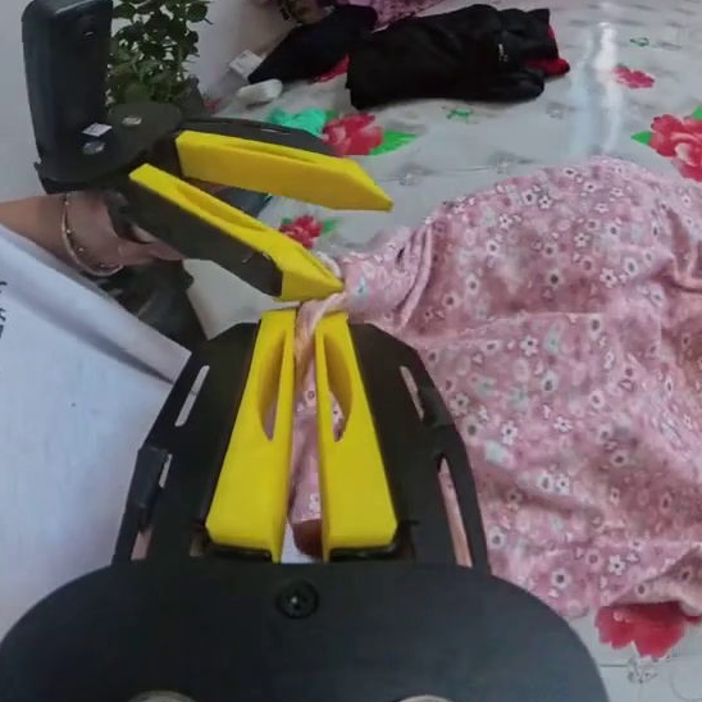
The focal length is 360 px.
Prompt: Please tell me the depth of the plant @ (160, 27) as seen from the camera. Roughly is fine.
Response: 46 centimeters

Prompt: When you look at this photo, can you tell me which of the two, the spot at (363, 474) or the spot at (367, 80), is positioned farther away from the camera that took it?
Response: the spot at (367, 80)

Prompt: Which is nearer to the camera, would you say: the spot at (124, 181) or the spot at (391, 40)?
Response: the spot at (124, 181)

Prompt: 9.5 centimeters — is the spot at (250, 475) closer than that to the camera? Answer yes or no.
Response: yes

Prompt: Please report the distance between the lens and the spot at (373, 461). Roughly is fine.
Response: 7 centimeters

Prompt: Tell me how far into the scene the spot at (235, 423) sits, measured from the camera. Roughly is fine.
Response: 8 centimeters

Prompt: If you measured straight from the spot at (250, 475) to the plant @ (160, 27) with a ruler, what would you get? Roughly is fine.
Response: 84 centimeters

